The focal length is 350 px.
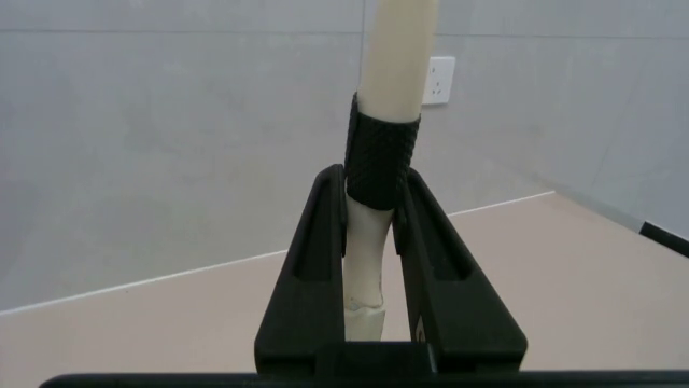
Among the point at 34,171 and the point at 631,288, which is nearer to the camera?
the point at 34,171

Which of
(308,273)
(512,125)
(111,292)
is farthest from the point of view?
(512,125)

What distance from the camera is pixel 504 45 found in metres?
0.62

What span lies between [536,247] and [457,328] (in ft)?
2.33

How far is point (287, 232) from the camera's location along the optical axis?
0.61m

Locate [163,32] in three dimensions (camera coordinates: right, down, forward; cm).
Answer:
(-21.1, -20.4, 41.1)

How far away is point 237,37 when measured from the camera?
17.51 inches

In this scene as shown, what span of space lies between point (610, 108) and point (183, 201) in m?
0.99

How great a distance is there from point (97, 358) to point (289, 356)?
0.49 metres

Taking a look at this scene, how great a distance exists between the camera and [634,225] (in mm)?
1163

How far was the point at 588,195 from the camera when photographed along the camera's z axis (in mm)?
996

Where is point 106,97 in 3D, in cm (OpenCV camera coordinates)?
(-28.1, -12.8, 41.6)

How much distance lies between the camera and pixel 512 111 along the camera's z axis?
70.6cm

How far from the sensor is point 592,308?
0.54 m

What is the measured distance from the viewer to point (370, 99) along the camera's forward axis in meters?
0.09

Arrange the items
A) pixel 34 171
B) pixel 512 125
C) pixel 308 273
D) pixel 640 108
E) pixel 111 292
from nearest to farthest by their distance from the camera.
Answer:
1. pixel 308 273
2. pixel 34 171
3. pixel 111 292
4. pixel 512 125
5. pixel 640 108

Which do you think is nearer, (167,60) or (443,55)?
(167,60)

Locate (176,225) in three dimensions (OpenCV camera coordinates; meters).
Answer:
(-0.245, 0.033, 0.522)

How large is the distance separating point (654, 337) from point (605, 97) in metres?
0.58

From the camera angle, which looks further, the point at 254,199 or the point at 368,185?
the point at 254,199

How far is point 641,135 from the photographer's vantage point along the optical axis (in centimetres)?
95.8

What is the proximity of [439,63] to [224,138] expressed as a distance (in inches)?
14.60
